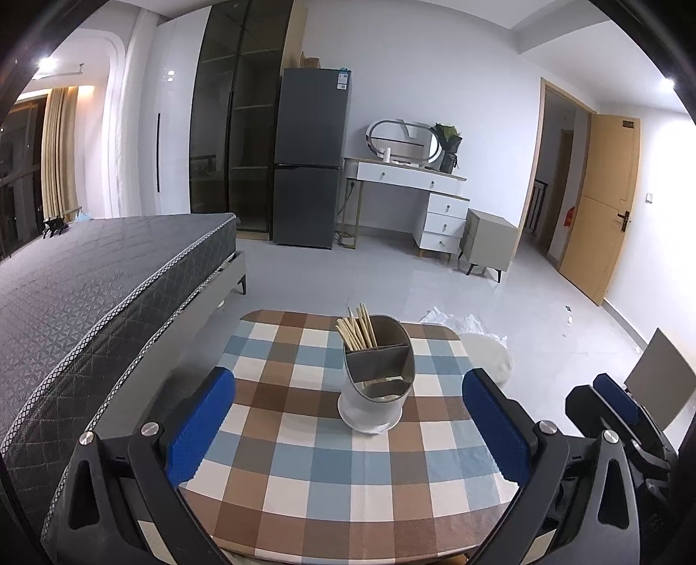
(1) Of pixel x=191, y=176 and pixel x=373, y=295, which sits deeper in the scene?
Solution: pixel x=191, y=176
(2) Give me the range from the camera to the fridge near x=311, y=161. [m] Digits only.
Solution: 1.73
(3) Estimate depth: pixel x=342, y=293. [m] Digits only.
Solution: 1.56
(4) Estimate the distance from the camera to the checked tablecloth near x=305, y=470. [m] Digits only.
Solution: 0.35
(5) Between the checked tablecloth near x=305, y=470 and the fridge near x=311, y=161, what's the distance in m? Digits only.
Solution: 1.86
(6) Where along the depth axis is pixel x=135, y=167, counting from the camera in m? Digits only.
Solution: 1.75
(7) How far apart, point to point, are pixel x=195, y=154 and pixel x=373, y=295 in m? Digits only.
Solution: 1.89
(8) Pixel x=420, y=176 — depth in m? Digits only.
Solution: 1.81
